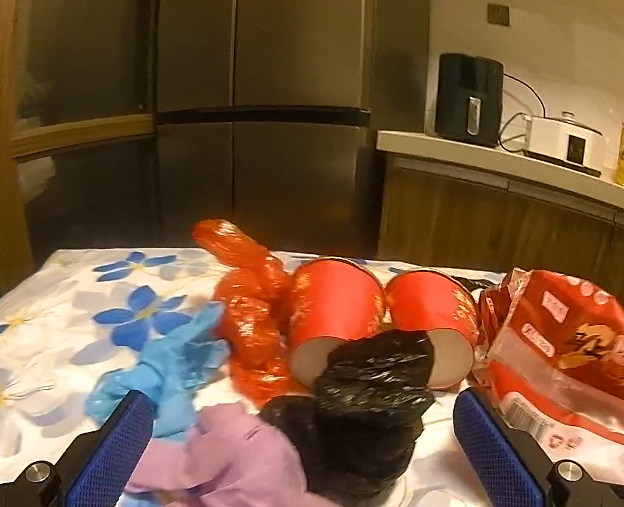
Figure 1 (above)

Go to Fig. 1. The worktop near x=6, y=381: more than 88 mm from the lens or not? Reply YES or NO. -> YES
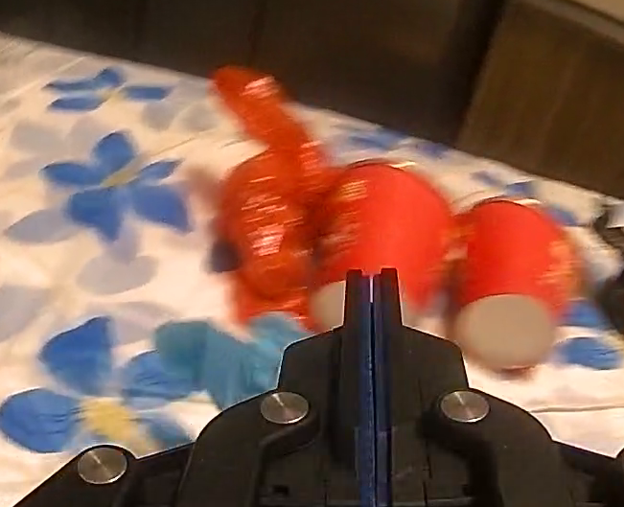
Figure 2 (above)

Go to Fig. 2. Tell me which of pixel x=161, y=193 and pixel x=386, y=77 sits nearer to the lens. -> pixel x=161, y=193
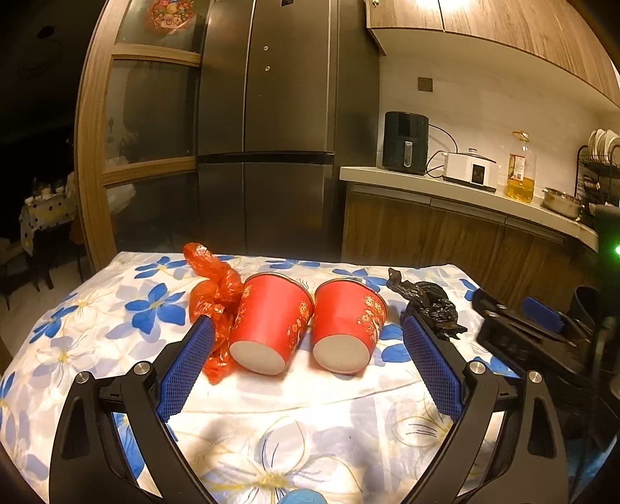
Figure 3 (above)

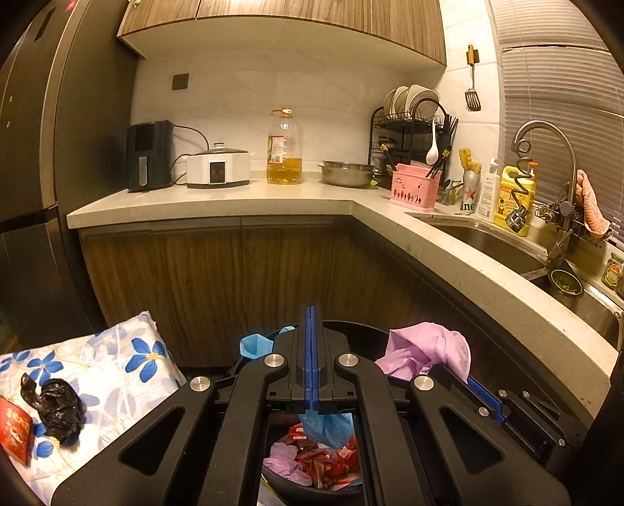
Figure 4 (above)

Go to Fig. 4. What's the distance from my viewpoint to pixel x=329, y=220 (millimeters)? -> around 761 mm
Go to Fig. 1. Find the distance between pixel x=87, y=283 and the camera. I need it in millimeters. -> around 351 mm
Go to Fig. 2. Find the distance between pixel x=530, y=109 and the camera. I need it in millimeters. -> around 922 mm
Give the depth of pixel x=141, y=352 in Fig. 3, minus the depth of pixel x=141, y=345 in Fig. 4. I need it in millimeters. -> -127 mm
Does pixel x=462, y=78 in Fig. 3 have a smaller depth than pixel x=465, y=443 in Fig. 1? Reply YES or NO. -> NO
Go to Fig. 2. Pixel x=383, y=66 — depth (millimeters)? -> around 907 mm
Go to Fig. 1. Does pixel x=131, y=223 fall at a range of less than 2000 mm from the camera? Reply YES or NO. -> YES
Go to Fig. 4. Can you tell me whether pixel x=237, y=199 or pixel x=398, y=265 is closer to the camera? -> pixel x=398, y=265
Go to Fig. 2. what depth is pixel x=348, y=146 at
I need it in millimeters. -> around 466 mm
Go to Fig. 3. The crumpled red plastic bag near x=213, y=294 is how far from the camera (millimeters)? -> around 233 mm
